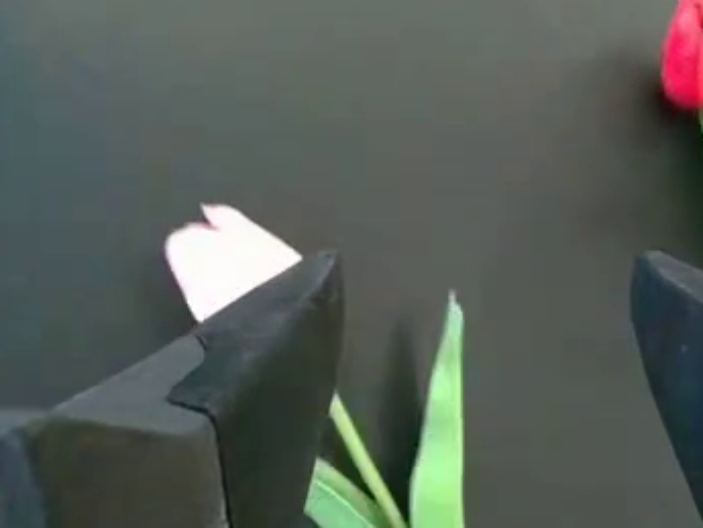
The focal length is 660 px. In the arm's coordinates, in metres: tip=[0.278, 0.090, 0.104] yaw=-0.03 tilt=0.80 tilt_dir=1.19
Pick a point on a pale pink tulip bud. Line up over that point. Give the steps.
Pale pink tulip bud: at (231, 257)
Going straight down, the gripper lands at: (350, 359)
Offset right in the image ≈ -0.040 m
Offset up in the image ≈ 0.022 m
Image right, in the arm's axes = (cos(yaw), sin(yaw)) = (cos(-0.03), sin(-0.03)) = (1.000, -0.030)
Image up, in the arm's axes = (-sin(yaw), cos(yaw)) = (0.030, 1.000)
Move = offset right × image right + offset up × image up = -0.040 × (1.000, -0.030) + 0.022 × (0.030, 1.000) = (-0.039, 0.023) m
Goal = tip + move = (0.278, 0.090) + (-0.039, 0.023) = (0.239, 0.113) m
Distance to move = √((-0.039)² + 0.023²) = 0.045 m
Already lined up (within 0.02 m)? 0.045 ≥ 0.02, so no
